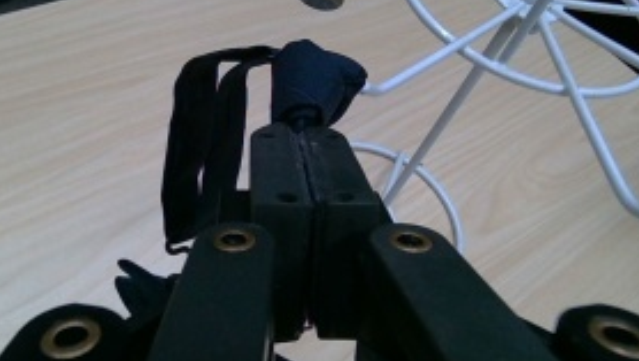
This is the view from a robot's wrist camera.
**Question:** 60 cm: is the spot at pixel (x=589, y=295) farther than that from the camera?
A: No B: Yes
**Answer:** A

**Question:** distance camera the spot at pixel (x=226, y=21)
A: 27.6 cm B: 45.3 cm C: 122.4 cm D: 74.5 cm
**Answer:** B

**Question:** The spot at pixel (x=329, y=139) to the spot at pixel (x=474, y=171), how far?
A: 10.5 cm B: 33.3 cm C: 59.5 cm D: 18.7 cm
**Answer:** B

**Question:** farther from camera: the spot at pixel (x=474, y=171) than the spot at pixel (x=51, y=148)?
A: Yes B: No
**Answer:** A

**Question:** The spot at pixel (x=44, y=191) — depth?
A: 31.9 cm B: 18.9 cm
**Answer:** A

